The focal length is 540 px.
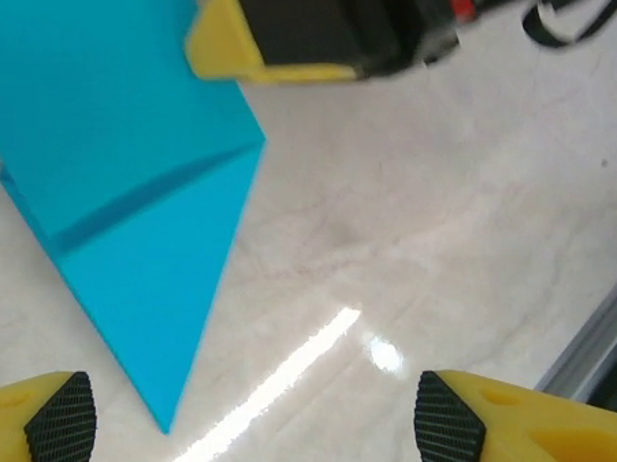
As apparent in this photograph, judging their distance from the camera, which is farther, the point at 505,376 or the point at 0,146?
the point at 505,376

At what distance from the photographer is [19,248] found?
20.8cm

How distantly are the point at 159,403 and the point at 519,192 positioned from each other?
23.9cm

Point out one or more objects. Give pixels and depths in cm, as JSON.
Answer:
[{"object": "paper", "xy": [93, 99], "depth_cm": 19.5}]

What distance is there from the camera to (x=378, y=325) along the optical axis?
0.932 ft

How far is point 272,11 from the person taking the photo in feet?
0.58

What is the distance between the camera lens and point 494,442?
0.07 meters

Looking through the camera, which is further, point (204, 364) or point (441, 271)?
point (441, 271)

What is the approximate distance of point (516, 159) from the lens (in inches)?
13.19

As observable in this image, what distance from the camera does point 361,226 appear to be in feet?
0.93

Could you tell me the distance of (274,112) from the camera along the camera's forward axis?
0.864ft

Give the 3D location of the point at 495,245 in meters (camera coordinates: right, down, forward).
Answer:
(0.107, 0.008, 0.324)

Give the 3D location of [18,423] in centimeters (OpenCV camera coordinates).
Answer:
(-3.8, 2.5, 6.8)

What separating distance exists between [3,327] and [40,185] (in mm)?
62

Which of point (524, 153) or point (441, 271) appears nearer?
point (441, 271)

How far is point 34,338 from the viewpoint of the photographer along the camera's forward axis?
20.9 centimetres

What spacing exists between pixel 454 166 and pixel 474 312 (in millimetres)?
82

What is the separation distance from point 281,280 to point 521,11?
0.24m
